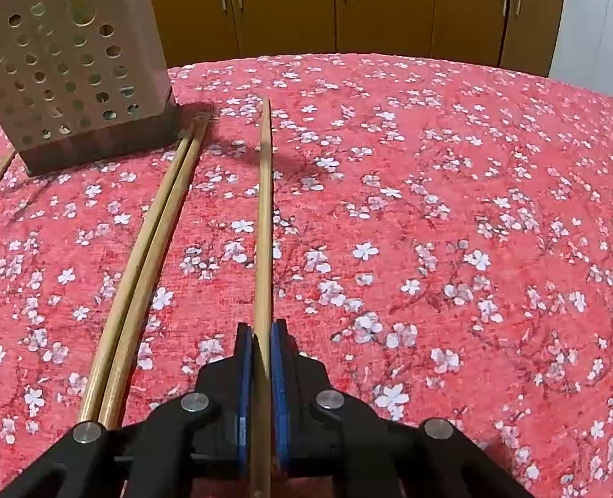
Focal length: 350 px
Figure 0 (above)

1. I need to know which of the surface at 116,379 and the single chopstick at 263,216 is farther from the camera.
Of the two, the surface at 116,379 and the single chopstick at 263,216, the farther is the single chopstick at 263,216.
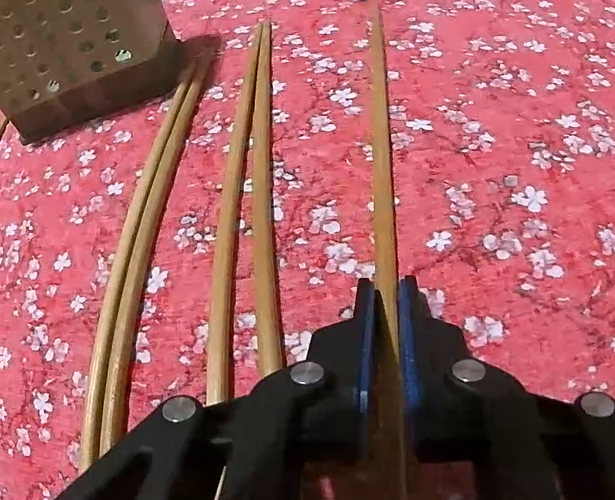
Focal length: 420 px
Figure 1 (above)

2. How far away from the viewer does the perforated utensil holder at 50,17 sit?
The distance between the lens and the perforated utensil holder at 50,17 is 16.7 cm.
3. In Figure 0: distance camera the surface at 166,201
The distance from the camera to the surface at 166,201 comes out to 17.4 cm.
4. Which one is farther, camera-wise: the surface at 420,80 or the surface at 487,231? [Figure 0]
Of the surface at 420,80 and the surface at 487,231, the one farther from the camera is the surface at 420,80.
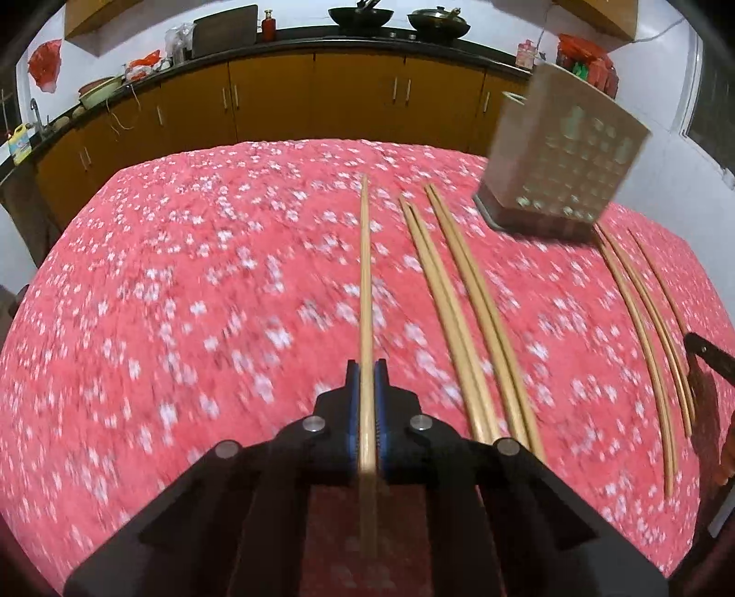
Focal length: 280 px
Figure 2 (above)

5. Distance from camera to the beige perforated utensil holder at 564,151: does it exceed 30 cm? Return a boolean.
false
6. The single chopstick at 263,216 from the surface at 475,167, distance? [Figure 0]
The 3D distance between the single chopstick at 263,216 and the surface at 475,167 comes to 13.7 cm.
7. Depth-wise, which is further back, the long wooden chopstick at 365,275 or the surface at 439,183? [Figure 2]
Of the pair the long wooden chopstick at 365,275 and the surface at 439,183, the one farther out is the surface at 439,183.
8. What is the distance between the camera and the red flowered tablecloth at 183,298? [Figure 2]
Along the camera's viewing axis, the red flowered tablecloth at 183,298 is 14.9 cm out.
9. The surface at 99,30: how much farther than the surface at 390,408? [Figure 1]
From the camera, the surface at 99,30 is more distant than the surface at 390,408 by 6.8 cm.
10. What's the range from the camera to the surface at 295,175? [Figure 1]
The range from the camera to the surface at 295,175 is 16.7 cm.
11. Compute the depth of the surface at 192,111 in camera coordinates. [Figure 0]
Seen from the camera, the surface at 192,111 lies at a depth of 24.3 cm.
